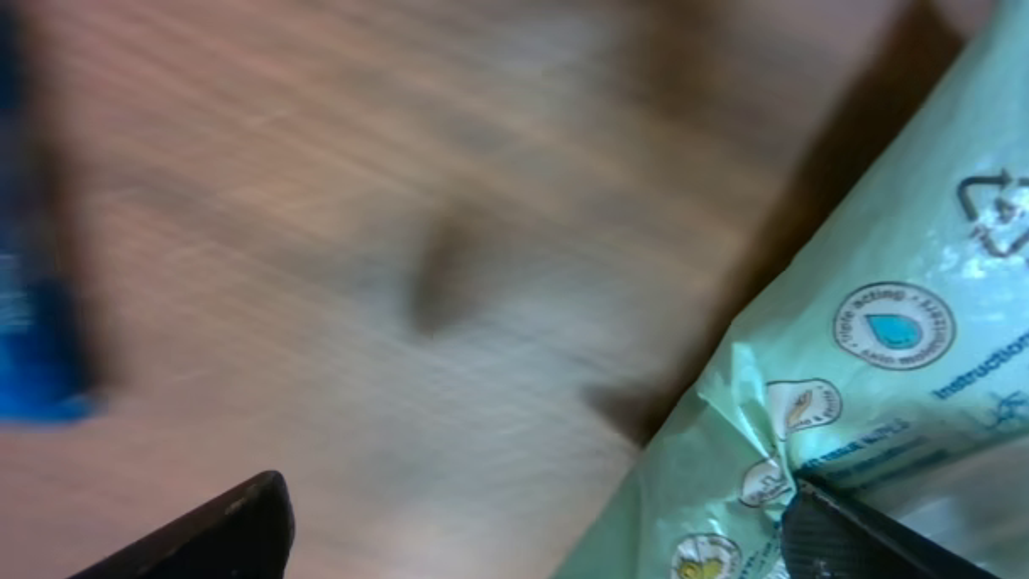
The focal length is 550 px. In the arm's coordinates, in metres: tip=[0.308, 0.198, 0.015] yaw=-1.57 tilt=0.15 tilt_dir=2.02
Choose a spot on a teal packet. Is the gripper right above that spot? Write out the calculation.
Teal packet: at (897, 361)
Going straight down, the gripper lands at: (554, 403)
Offset right in the image ≈ 0.052 m
Offset up in the image ≈ 0.031 m
Image right, in the arm's axes = (cos(yaw), sin(yaw)) = (cos(-1.57), sin(-1.57)) = (0.001, -1.000)
Image up, in the arm's axes = (-sin(yaw), cos(yaw)) = (1.000, 0.001)
Move = offset right × image right + offset up × image up = 0.052 × (0.001, -1.000) + 0.031 × (1.000, 0.001) = (0.031, -0.052) m
Goal = tip + move = (0.308, 0.198) + (0.031, -0.052) = (0.339, 0.146) m
Distance to move = √(0.031² + (-0.052)²) = 0.061 m
Lined up (within 0.02 m)? 0.061 ≥ 0.02, so no
